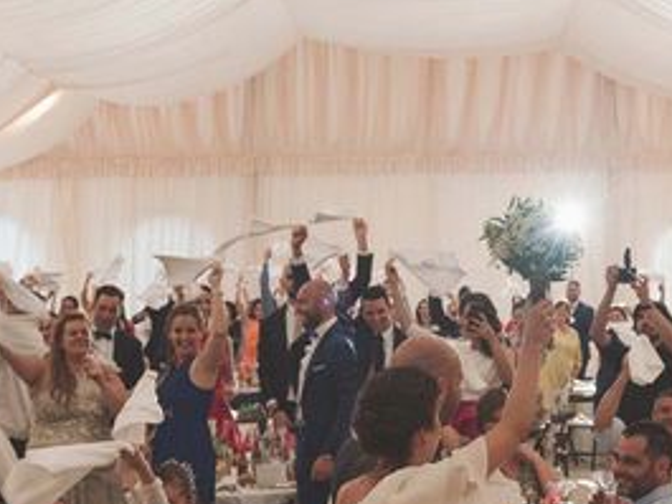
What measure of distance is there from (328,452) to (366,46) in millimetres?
13557

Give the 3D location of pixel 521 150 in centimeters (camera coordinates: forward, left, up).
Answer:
(2035, -236, 130)

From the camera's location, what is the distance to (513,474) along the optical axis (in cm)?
677

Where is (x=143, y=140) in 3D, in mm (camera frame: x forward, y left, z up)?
(21135, 2496, 1452)

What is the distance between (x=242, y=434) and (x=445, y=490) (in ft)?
18.1

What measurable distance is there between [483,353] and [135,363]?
1.90 metres

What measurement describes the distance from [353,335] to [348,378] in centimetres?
55

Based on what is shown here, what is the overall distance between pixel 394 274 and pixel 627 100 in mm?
12464

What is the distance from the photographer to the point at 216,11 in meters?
16.0

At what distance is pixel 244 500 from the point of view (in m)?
7.71

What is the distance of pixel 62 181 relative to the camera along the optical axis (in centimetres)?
2131

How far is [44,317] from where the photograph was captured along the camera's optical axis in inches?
281

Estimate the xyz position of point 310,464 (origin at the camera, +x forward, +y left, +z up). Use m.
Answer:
(6.54, 0.10, -0.87)

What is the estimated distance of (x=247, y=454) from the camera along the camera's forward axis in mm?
8242

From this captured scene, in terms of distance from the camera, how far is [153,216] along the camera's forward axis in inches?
827

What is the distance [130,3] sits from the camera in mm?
14203

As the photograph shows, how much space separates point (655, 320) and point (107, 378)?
3420 millimetres

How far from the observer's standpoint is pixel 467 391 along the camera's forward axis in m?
7.82
